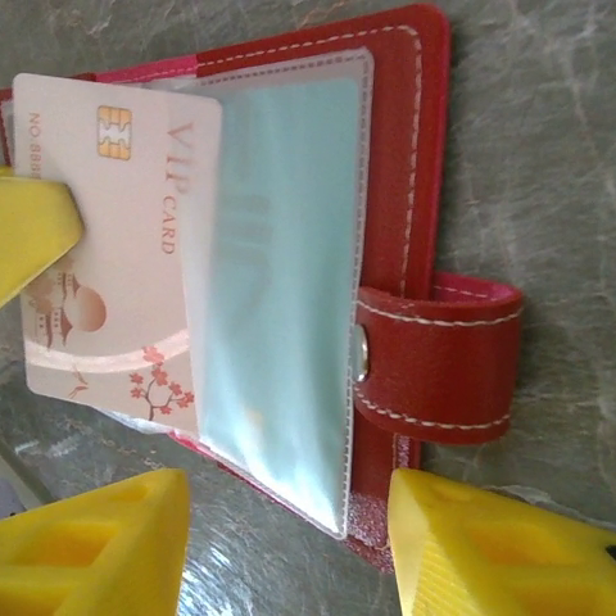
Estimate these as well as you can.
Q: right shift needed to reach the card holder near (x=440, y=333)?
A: Yes.
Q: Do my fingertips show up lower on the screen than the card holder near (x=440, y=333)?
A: Yes.
